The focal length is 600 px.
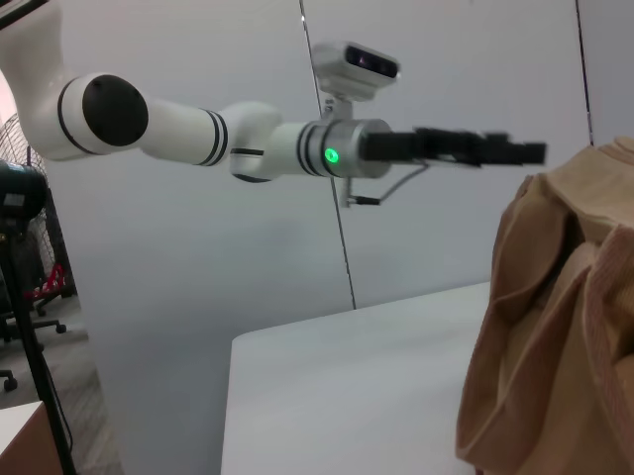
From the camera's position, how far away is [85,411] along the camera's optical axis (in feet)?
9.060

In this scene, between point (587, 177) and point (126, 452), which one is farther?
point (126, 452)

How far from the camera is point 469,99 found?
888 millimetres

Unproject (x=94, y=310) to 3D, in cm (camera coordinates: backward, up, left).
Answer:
(-87.3, -10.3, 33.1)

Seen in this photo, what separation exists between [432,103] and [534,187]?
529mm

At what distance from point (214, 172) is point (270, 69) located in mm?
166

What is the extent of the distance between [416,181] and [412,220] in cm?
5.8

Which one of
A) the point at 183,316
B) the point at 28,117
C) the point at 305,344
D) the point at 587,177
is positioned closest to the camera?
the point at 587,177

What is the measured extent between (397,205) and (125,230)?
39.8 centimetres

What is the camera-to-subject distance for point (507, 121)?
90.0 centimetres

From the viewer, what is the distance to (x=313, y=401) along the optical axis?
2.000 feet

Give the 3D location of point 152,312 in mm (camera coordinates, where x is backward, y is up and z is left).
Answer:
(-882, -107, 252)

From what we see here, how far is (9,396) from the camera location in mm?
3212

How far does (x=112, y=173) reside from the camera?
0.846 meters

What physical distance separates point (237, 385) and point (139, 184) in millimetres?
338

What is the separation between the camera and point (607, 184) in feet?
1.097

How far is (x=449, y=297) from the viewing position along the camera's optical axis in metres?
0.876

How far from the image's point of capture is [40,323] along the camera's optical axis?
13.783 ft

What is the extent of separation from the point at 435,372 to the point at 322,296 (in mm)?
311

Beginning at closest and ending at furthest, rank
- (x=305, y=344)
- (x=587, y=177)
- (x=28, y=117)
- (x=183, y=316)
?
1. (x=587, y=177)
2. (x=28, y=117)
3. (x=305, y=344)
4. (x=183, y=316)

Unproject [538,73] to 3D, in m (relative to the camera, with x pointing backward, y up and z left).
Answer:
(-0.896, 0.245, -0.317)

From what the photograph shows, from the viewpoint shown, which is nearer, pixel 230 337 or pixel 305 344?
pixel 305 344

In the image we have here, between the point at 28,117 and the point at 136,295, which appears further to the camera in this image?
the point at 136,295
